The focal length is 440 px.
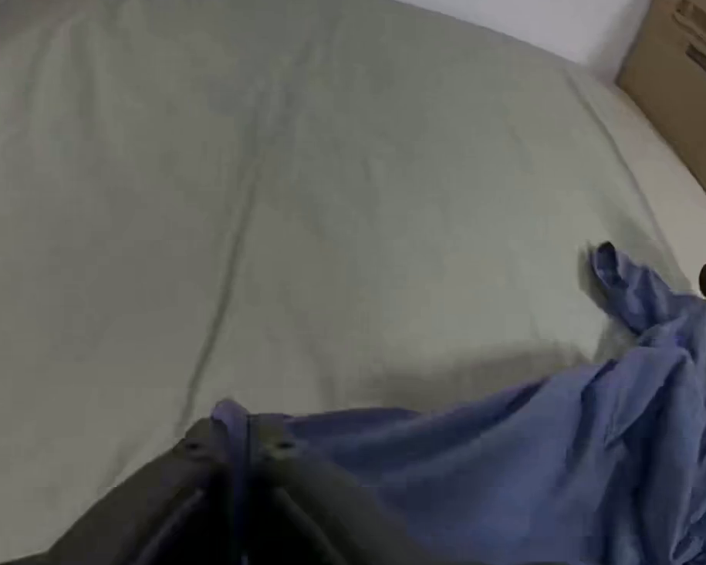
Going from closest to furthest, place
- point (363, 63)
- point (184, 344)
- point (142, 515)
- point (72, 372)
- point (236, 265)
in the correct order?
point (142, 515)
point (72, 372)
point (184, 344)
point (236, 265)
point (363, 63)

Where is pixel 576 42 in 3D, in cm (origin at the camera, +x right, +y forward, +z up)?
(60.9, 94.0, 57.3)

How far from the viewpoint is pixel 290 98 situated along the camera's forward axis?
421 millimetres

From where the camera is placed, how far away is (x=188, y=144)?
1.084 feet

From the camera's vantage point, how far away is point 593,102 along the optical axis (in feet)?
2.548

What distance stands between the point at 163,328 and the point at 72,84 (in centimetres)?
30.6

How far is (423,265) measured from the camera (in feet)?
1.056

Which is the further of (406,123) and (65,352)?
(406,123)

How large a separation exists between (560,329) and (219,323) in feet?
0.836

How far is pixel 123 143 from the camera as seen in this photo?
309mm

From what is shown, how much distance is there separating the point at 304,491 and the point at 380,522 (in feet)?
0.051

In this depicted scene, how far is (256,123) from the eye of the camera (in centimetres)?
37.5

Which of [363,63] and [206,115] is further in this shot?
[363,63]

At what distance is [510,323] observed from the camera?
31.4 cm

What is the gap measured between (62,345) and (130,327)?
40 mm

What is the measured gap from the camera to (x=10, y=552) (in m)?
0.132

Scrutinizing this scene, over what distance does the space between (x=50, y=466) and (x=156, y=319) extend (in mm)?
101

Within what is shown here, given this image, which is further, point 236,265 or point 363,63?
point 363,63

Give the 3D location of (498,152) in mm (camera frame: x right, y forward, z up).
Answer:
(169, 472, 140)

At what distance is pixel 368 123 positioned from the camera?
42.7 centimetres

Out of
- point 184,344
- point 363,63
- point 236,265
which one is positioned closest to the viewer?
point 184,344

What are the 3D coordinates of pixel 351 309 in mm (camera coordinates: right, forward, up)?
(-1, 278, -17)

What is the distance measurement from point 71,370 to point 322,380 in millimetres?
138
